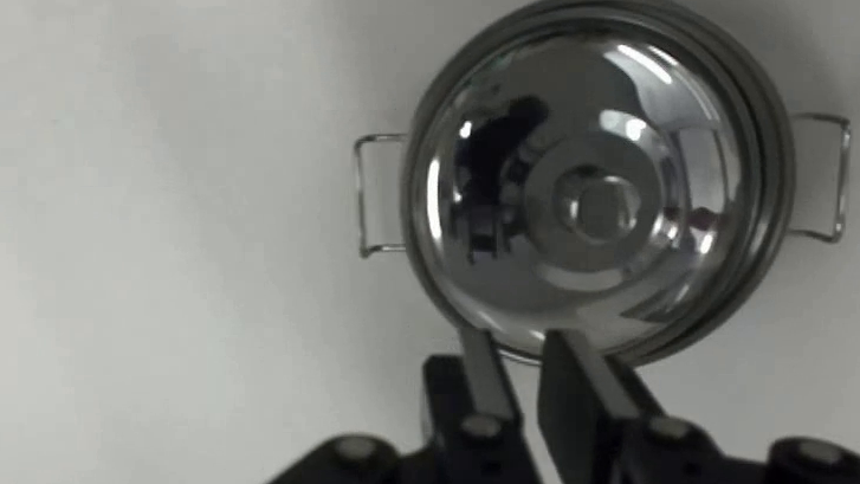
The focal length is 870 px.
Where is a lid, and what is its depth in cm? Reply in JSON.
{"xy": [597, 157], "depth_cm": 21.3}
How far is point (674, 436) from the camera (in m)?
0.127
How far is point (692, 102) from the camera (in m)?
0.207
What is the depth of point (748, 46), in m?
0.242
